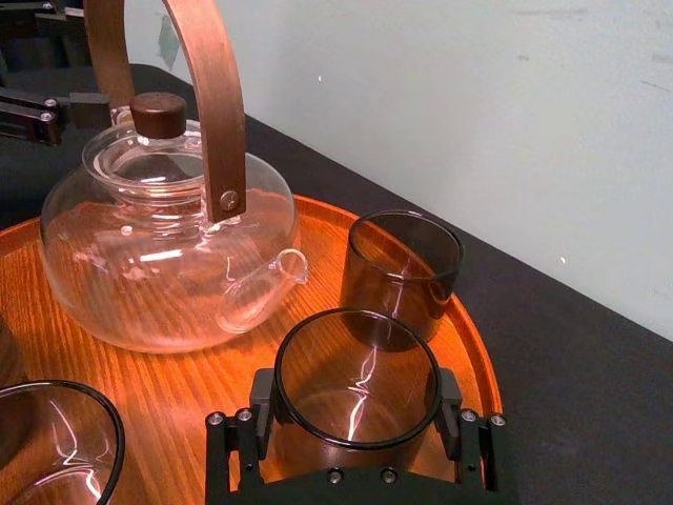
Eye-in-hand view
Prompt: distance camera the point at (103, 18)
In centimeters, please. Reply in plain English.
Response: It's 21.8 cm away.

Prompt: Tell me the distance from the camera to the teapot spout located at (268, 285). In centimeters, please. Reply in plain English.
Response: I'd say 21.0 cm.

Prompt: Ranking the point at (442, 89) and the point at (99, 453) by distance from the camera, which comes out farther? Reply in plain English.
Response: It would be the point at (442, 89).

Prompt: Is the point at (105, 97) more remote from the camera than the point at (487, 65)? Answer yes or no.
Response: No.

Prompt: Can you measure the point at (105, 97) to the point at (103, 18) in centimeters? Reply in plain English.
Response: Just about 4.0 cm.

